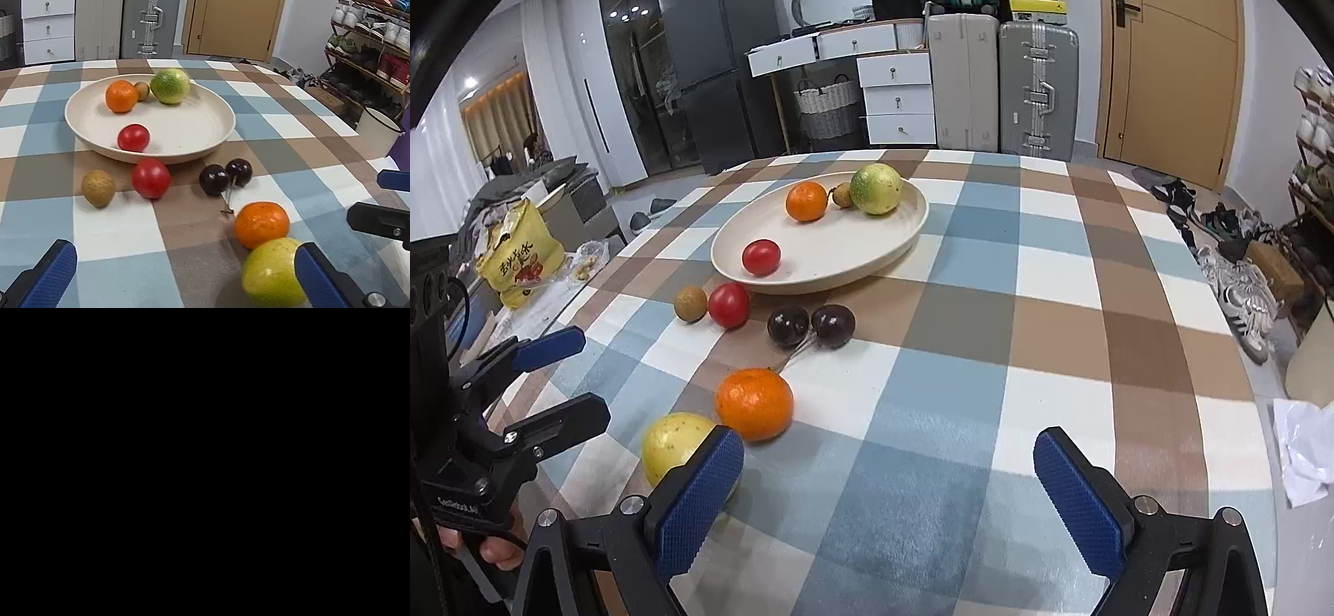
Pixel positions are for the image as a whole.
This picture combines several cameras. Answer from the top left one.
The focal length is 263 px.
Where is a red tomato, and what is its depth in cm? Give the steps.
Position in the image: (133, 137)
Endpoints: (118, 136), (150, 139)
Apparent size = sqrt((150 - 118)^2 + (139 - 136)^2) = 32 px
Physical size ≈ 3.8 cm
Depth = focal length * physical size / apparent size = 263 * 3.8 / 32 = 31.2 cm
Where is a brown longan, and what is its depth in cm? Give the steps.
Position in the image: (98, 188)
Endpoints: (89, 203), (106, 172)
Apparent size = sqrt((106 - 89)^2 + (203 - 172)^2) = 35 px
Physical size ≈ 3.3 cm
Depth = focal length * physical size / apparent size = 263 * 3.3 / 35 = 24.8 cm
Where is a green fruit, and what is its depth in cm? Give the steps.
Position in the image: (170, 86)
Endpoints: (157, 99), (184, 72)
Apparent size = sqrt((184 - 157)^2 + (99 - 72)^2) = 38 px
Physical size ≈ 6.0 cm
Depth = focal length * physical size / apparent size = 263 * 6.0 / 38 = 41.5 cm
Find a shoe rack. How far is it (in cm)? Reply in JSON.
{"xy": [380, 31], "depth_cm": 122.4}
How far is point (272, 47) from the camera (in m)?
2.844
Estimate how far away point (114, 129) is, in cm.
35.2
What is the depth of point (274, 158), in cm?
35.7
